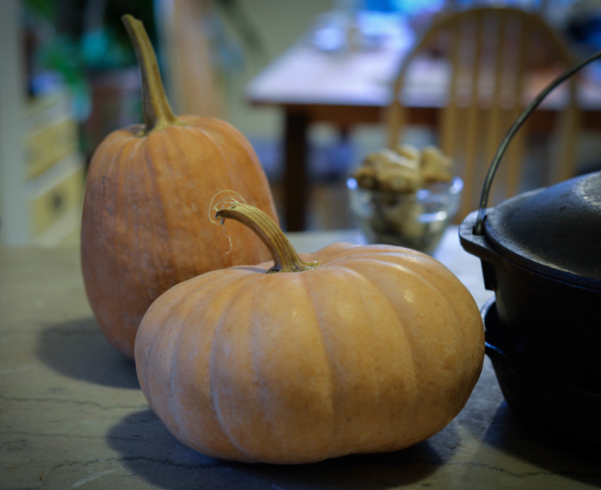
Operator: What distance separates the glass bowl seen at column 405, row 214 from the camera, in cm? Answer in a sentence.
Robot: Along the camera's viewing axis, the glass bowl seen at column 405, row 214 is 116.2 cm out.
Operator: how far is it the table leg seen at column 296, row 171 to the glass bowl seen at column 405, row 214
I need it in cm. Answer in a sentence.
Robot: The Euclidean distance from the table leg seen at column 296, row 171 to the glass bowl seen at column 405, row 214 measures 106.2 cm.
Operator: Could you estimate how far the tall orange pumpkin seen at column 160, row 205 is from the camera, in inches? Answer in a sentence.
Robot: The depth of the tall orange pumpkin seen at column 160, row 205 is 35.5 in.
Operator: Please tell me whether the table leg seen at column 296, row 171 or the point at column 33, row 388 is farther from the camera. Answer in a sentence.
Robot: Seen from the camera, of the table leg seen at column 296, row 171 and the point at column 33, row 388 the further one is the table leg seen at column 296, row 171.
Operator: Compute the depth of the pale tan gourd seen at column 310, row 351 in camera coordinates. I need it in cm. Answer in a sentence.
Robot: The pale tan gourd seen at column 310, row 351 sits 75.1 cm from the camera.
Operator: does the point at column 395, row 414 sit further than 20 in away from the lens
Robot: yes
